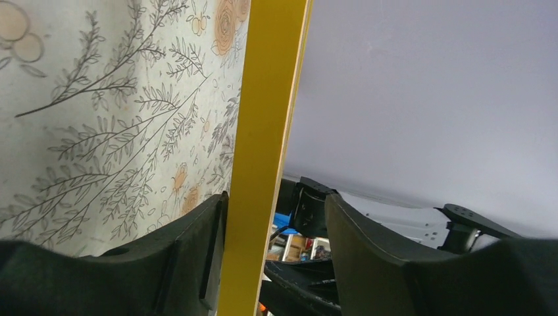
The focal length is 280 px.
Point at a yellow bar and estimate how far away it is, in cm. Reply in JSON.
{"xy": [279, 16], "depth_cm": 9.4}
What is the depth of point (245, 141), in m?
0.109
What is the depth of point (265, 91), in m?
0.102
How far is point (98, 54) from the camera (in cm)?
10.3
